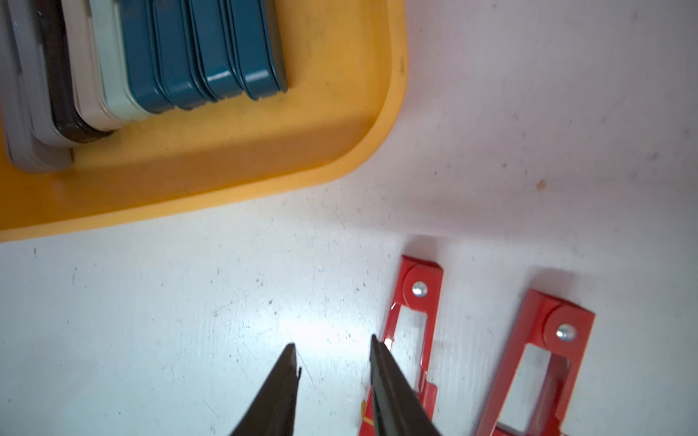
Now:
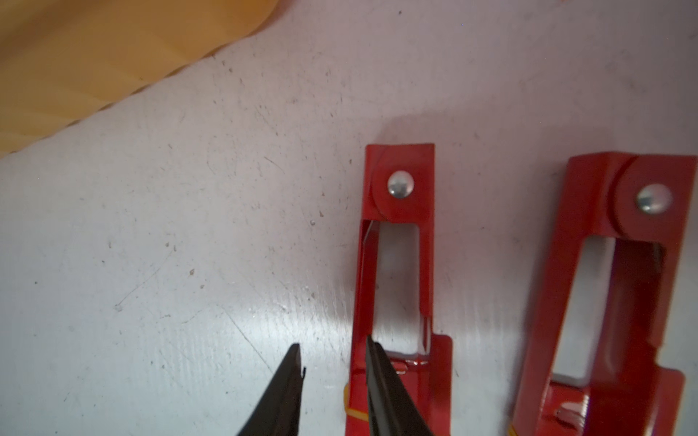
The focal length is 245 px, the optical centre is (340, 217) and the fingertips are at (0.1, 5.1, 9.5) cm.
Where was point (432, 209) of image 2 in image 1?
[437, 307]
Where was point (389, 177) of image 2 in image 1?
[413, 283]
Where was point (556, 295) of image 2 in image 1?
[507, 373]
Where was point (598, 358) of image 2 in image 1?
[532, 420]
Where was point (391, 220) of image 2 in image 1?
[411, 308]
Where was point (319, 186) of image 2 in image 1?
[366, 266]
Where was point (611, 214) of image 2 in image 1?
[542, 334]
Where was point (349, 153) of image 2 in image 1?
[389, 250]
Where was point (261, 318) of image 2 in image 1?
[311, 343]
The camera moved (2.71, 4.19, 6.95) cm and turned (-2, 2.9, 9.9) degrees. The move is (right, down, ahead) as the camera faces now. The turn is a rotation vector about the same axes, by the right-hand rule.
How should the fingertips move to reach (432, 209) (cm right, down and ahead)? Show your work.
In image 1: (437, 307)
Lens distortion: small, but non-square pixels can throw off triangulation
Depth by eye ≈ 9.4 cm
Right of the camera = (x - centre x) × depth / focal length = (432 - 340) × 9.4 / 245 = 3.5 cm
Down from the camera = (y - centre y) × depth / focal length = (209 - 217) × 9.4 / 245 = -0.3 cm
From the fingertips = (right, down, depth) - fingertips = (3.5, -0.3, 9.4) - (0.1, 5.1, 9.5) = (3.4, -5.4, -0.1) cm
Between the fingers? no
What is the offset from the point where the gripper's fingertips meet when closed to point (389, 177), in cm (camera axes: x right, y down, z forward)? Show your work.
In image 1: (413, 283)
Lens distortion: small, but non-square pixels can throw off triangulation
Depth by eye ≈ 9.5 cm
Right of the camera = (x - centre x) × depth / focal length = (389 - 340) × 9.5 / 245 = 1.9 cm
Down from the camera = (y - centre y) × depth / focal length = (177 - 217) × 9.5 / 245 = -1.6 cm
From the fingertips = (right, down, depth) - fingertips = (1.9, -1.6, 9.5) - (0.1, 5.1, 9.5) = (1.8, -6.7, 0.0) cm
Between the fingers? no
